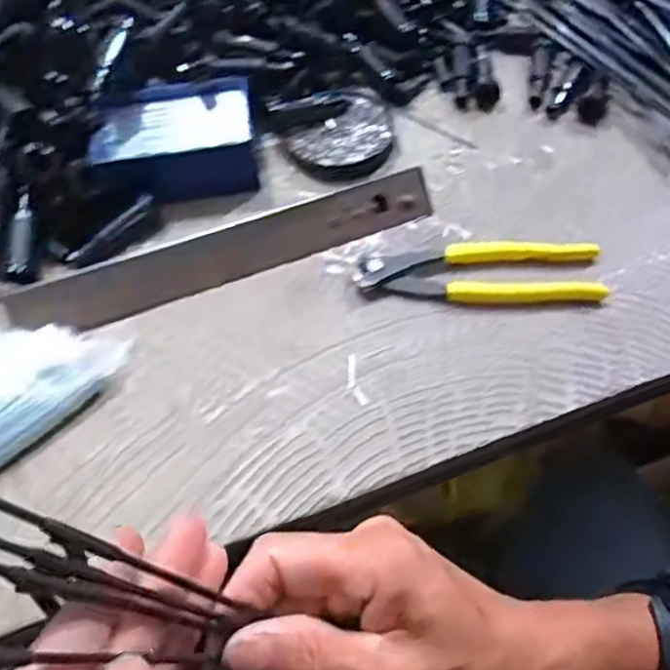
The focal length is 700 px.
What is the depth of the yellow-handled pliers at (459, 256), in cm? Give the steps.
Edges: (358, 288), (604, 283)
Physical size parallel to the image plane ≈ 16.7 cm
Size in pixels = √((604 − 358)² + (288 − 283)²) = 246 px
Depth = focal length × physical size ÷ size in pixels = 700 × 16.7 ÷ 246 = 47.5 cm
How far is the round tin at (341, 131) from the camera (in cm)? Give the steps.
Edges: (277, 137), (396, 137)
Physical size parallel to the image plane ≈ 9.4 cm
Size in pixels = 396 − 277 = 119 px
Depth = focal length × physical size ÷ size in pixels = 700 × 9.4 ÷ 119 = 55.3 cm
